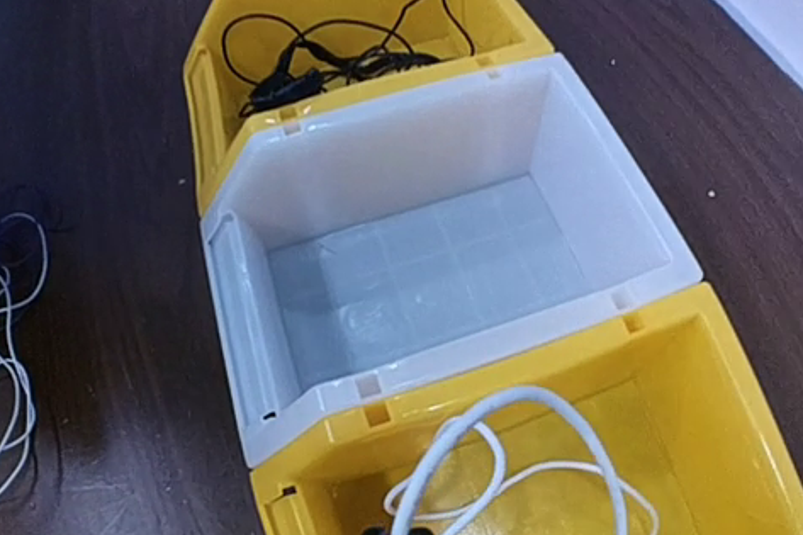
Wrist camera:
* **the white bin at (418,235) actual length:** 18.2 centimeters
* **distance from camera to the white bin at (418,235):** 28.9 centimeters
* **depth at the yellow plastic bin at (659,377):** 21.6 centimeters
